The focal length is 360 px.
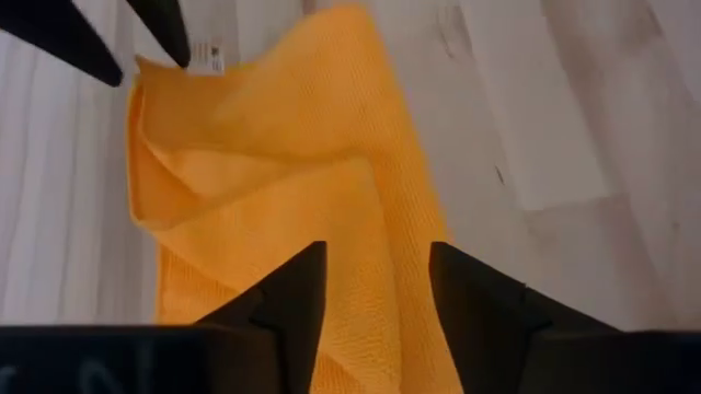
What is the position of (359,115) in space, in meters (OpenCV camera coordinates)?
(0.004, -0.046, 0.193)

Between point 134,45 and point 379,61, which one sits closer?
point 379,61

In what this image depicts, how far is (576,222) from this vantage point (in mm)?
165

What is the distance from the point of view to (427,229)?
174mm

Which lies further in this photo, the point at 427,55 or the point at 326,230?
the point at 427,55

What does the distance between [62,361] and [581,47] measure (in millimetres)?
238

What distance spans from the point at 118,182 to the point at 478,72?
221 mm

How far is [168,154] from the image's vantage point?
0.19 metres

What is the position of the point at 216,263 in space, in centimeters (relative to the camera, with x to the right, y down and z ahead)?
(-6.8, 3.1, 17.5)

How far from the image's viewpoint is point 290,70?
0.21 meters

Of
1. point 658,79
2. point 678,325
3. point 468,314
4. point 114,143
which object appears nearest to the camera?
point 468,314

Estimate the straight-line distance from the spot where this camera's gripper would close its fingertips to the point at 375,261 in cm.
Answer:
5.2

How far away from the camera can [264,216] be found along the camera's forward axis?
0.576 feet

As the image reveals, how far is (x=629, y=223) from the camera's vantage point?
0.529ft

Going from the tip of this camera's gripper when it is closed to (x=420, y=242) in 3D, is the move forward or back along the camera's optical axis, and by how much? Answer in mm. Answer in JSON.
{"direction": "forward", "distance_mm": 63}

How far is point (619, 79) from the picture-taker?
0.593 ft

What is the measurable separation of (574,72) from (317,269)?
0.18 m

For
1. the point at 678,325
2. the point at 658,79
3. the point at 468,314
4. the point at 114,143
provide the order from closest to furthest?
the point at 468,314, the point at 678,325, the point at 658,79, the point at 114,143

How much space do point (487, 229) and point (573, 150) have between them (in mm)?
59

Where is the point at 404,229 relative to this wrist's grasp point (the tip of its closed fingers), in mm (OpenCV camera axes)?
(15, -5, 65)

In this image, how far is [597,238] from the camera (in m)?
0.16

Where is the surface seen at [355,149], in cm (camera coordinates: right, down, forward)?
(0.1, -2.7, 18.9)

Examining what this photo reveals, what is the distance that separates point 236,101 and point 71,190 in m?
0.12

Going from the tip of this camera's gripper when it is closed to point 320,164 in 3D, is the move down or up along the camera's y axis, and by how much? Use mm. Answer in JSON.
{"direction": "up", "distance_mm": 37}

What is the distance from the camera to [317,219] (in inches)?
6.73

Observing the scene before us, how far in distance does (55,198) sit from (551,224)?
0.28 metres
